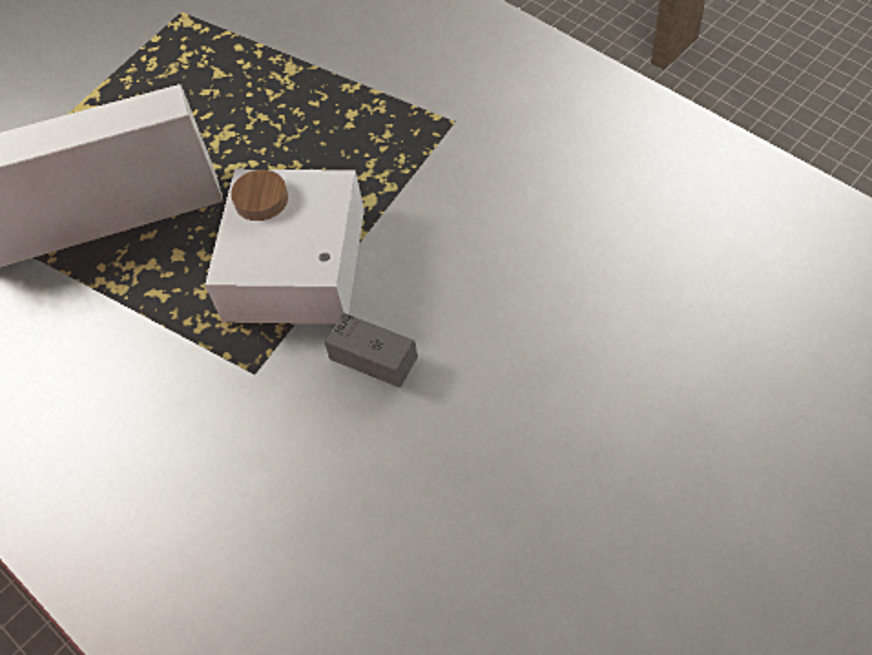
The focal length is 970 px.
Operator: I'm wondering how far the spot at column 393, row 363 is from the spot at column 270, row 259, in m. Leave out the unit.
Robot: 0.124
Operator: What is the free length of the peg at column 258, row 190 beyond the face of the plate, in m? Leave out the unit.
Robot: 0.012
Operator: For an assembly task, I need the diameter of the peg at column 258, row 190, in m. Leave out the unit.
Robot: 0.043
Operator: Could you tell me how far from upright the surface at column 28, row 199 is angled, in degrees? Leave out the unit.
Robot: 0
